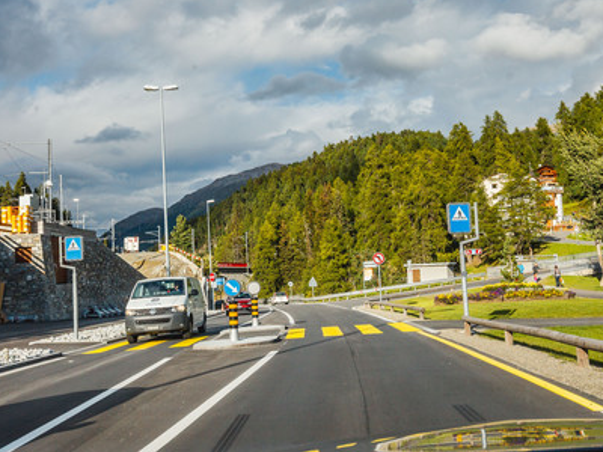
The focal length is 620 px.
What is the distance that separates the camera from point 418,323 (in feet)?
77.3

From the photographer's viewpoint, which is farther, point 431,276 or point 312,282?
point 431,276

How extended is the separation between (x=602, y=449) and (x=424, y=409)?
4.93 meters

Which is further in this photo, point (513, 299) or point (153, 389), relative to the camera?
point (513, 299)

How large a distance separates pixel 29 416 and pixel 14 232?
41.8 m

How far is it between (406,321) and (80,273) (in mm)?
36018

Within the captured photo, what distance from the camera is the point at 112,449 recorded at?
20.0 feet

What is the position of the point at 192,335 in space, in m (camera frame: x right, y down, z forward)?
(-3.76, 3.76, 21.48)

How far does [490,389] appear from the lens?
852cm

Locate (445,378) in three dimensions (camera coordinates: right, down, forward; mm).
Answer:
(2222, 2361, 9627)

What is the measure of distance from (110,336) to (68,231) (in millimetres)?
33484

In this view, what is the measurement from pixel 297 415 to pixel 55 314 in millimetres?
42813

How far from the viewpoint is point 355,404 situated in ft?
25.8

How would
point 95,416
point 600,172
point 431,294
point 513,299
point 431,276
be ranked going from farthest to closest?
point 431,276, point 431,294, point 600,172, point 513,299, point 95,416

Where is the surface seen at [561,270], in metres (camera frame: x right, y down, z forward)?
(28.18, 4.82, 67.25)

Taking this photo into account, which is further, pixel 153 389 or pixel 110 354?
pixel 110 354

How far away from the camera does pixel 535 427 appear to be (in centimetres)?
374

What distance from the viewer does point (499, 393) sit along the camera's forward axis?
813 centimetres

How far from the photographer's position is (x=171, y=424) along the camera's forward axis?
719cm

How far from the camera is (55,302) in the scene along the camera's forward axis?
46.2 metres

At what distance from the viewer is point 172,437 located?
6.47 m

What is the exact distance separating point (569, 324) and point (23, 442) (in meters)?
17.6

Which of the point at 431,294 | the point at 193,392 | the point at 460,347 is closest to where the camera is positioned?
the point at 193,392
